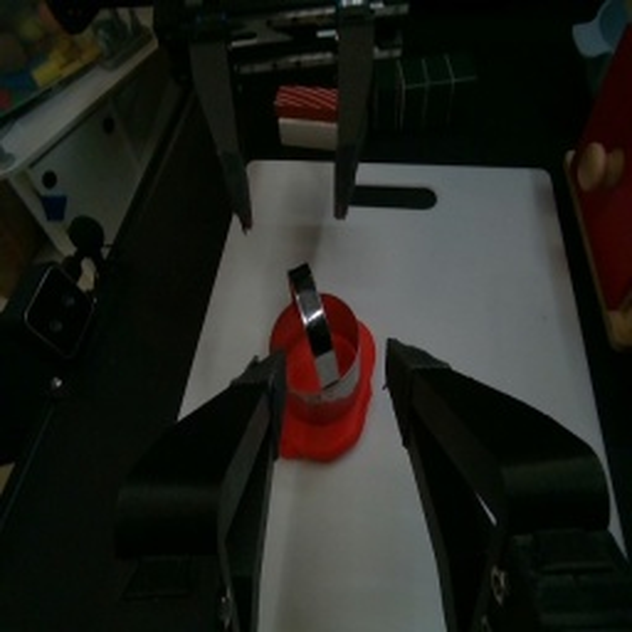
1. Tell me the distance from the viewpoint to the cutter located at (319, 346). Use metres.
0.20
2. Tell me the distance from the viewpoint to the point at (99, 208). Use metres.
0.99
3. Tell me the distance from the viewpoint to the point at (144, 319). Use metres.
0.31
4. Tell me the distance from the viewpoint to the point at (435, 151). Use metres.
0.36
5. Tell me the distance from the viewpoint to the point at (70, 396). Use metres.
0.28
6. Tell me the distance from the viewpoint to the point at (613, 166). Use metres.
0.25
